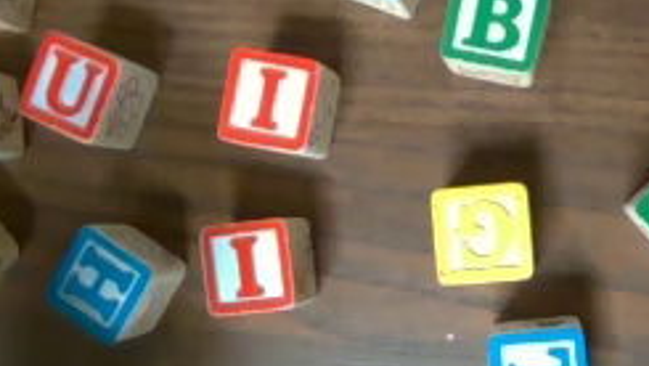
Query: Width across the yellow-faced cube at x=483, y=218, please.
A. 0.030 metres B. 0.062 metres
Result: A
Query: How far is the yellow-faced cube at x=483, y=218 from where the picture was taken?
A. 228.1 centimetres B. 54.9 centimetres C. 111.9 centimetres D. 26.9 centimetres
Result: D
